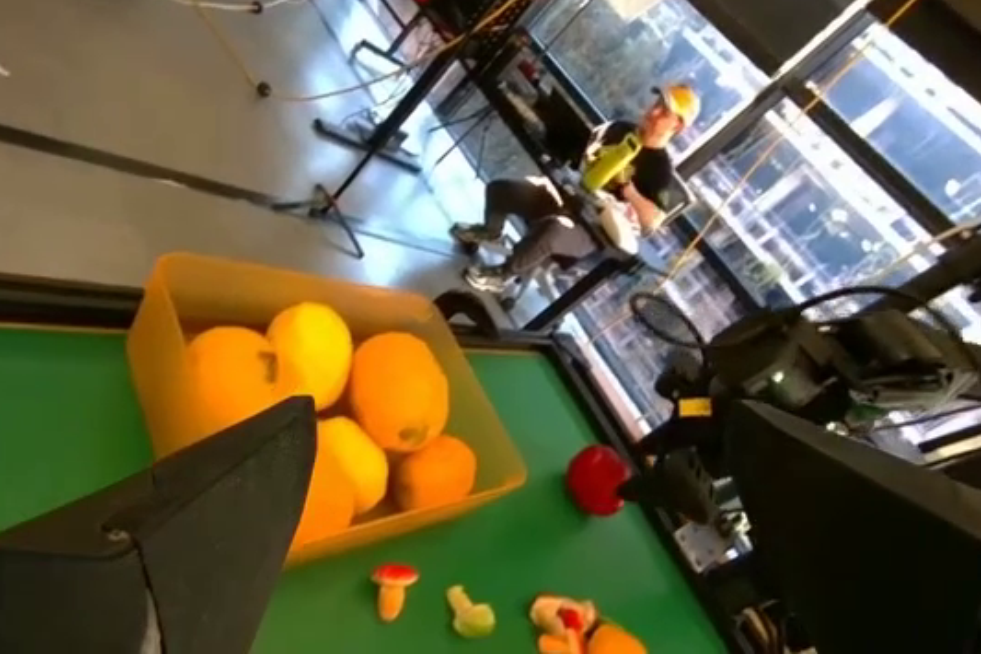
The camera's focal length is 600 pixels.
What's the depth of the orange fruit at column 245, row 380 in this frame? [inches] Round it. 13 inches
Lateral shift needed to align the end effector with the yellow fruit at column 310, row 338? [inches] Round it. Left by 4 inches
Compute the lateral displacement of the orange fruit at column 245, row 380 from the center of the fingertips. [inches] Round it. Left by 5 inches
